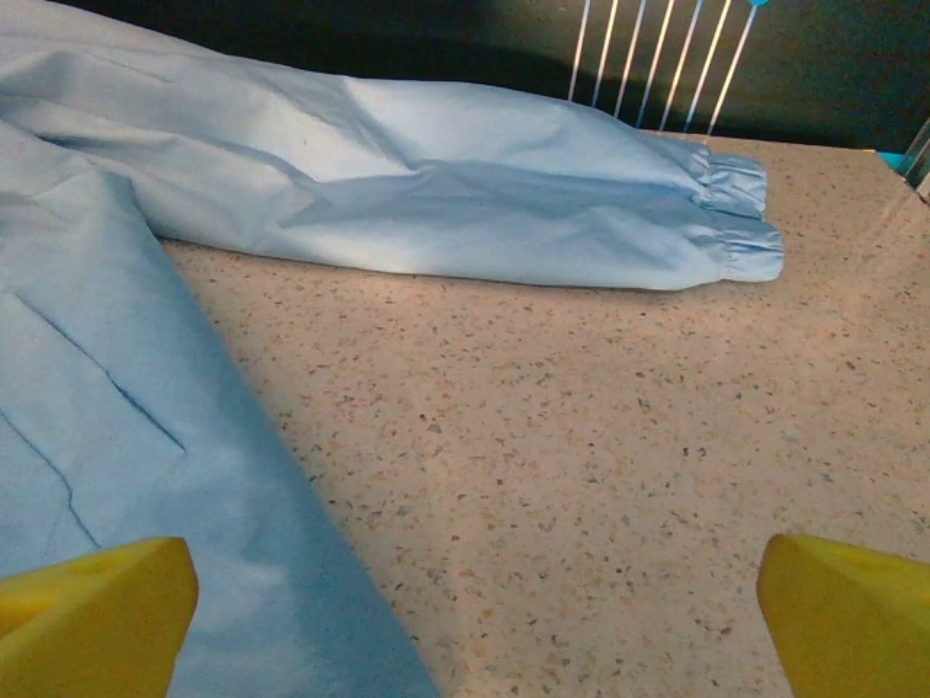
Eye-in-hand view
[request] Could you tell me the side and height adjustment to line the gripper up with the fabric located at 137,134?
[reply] Approximately 15.3 cm to the left and 4.9 cm up.
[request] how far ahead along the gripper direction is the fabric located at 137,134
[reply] Still 20.6 cm.
